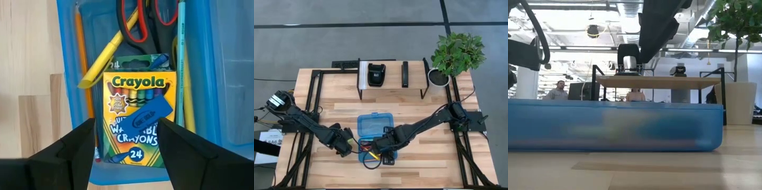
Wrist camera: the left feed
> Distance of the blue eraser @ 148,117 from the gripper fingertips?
6.4 cm.
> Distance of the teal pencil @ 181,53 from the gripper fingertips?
11.7 cm.
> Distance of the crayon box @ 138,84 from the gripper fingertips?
6.8 cm.
